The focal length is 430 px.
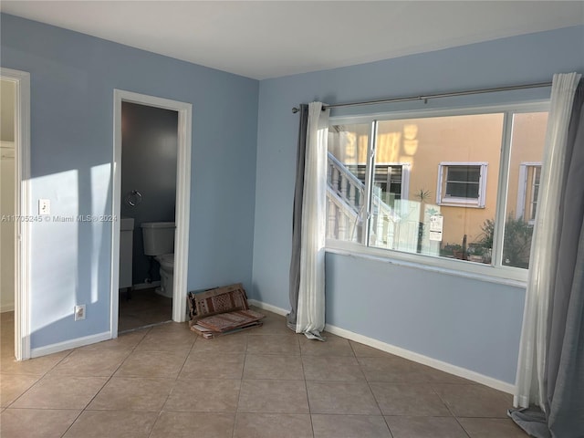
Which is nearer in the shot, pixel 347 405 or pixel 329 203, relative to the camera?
pixel 347 405

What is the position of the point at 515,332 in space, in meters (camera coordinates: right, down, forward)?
(1.48, 0.75, 2.81)

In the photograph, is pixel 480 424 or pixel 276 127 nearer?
pixel 480 424

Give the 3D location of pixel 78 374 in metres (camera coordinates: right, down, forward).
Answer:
(-1.44, 1.04, 2.86)

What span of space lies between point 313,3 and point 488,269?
2.09 meters

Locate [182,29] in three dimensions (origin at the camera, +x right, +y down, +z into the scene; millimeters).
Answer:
(-757, -1303, 2928)

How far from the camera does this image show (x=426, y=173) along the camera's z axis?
332 centimetres

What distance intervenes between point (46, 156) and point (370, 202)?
2.52 meters

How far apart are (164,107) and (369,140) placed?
178cm

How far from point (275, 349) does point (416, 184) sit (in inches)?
68.7

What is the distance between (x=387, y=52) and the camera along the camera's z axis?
327 cm

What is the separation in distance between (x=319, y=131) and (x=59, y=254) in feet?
7.43

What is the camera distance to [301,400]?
2680 millimetres

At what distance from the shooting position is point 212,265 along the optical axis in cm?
419

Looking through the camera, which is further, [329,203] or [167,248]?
[167,248]

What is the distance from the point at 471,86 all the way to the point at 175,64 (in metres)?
2.41

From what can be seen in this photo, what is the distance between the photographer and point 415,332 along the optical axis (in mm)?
3307

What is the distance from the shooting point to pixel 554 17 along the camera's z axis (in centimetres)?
246

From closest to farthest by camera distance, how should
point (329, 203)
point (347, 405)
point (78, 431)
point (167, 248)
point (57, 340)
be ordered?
point (78, 431), point (347, 405), point (57, 340), point (329, 203), point (167, 248)

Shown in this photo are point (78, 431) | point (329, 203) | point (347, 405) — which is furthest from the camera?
point (329, 203)

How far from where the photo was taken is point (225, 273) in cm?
432

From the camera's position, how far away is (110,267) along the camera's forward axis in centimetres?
341

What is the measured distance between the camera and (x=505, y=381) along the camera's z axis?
2869mm
